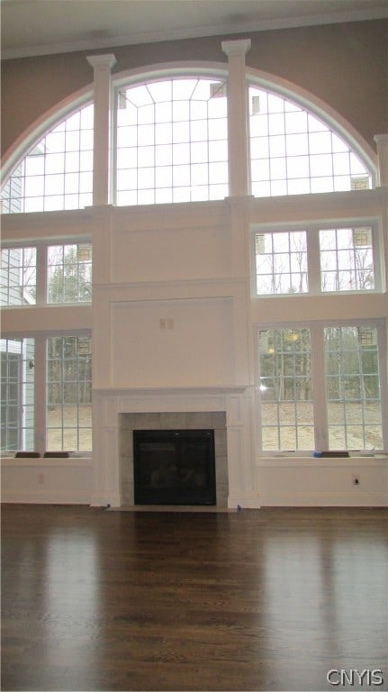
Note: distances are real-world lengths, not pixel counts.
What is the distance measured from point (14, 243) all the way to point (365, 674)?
5691 millimetres

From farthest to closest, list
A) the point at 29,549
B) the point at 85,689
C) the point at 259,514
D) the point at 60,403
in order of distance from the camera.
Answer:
the point at 60,403 → the point at 259,514 → the point at 29,549 → the point at 85,689

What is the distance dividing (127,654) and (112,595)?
2.22ft

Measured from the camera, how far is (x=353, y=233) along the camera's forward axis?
5.22 meters

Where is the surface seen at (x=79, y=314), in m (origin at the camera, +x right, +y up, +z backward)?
(-1.46, 0.40, -5.41)

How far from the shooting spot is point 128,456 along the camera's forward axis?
5164 millimetres

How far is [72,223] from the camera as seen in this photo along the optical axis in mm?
5465

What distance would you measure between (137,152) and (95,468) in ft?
13.3

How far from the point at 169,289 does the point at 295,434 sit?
2307 mm

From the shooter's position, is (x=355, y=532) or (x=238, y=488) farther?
(x=238, y=488)

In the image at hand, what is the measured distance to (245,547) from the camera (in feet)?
12.0

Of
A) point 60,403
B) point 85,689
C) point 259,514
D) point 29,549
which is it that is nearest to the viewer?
point 85,689

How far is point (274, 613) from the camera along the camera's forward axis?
2617mm

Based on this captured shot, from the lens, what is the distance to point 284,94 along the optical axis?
5406mm

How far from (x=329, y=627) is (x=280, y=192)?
4.59 m

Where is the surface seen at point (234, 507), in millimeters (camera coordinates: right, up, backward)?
(460, -1835, -4824)

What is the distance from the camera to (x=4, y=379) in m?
5.57

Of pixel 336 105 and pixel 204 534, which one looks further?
pixel 336 105

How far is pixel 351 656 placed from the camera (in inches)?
86.7

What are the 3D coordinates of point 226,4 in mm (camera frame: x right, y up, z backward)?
(386, 4072, -5062)

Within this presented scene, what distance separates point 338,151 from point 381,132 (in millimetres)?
511

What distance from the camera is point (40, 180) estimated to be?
5793mm
